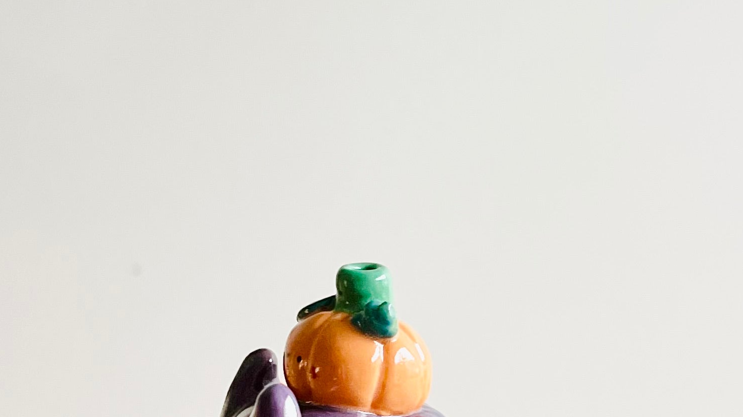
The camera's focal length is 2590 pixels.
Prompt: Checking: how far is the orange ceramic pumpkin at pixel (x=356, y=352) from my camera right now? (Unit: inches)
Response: 15.1 inches.

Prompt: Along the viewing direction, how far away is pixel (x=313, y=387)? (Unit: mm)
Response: 387 millimetres.

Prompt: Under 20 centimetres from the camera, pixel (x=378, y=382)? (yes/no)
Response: No.

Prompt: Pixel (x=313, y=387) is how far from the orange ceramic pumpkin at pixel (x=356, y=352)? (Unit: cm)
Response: 0.9 centimetres.

